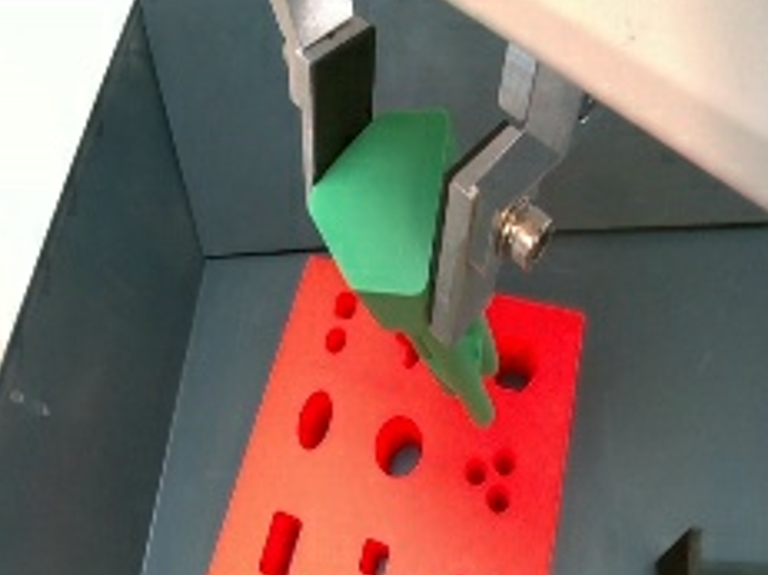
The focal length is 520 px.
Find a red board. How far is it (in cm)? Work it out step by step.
Pixel: (477, 526)
Opposite edges: (241, 474), (553, 539)
Size in pixels = sqrt((553 - 241)^2 + (539 - 474)^2) = 319 px
True size ≈ 22.8 cm
Distance = focal length * true size / size in pixels = 520 * 22.8 / 319 = 37.2 cm
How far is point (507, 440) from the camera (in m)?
0.363
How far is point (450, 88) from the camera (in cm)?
44.5
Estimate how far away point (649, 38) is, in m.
0.062
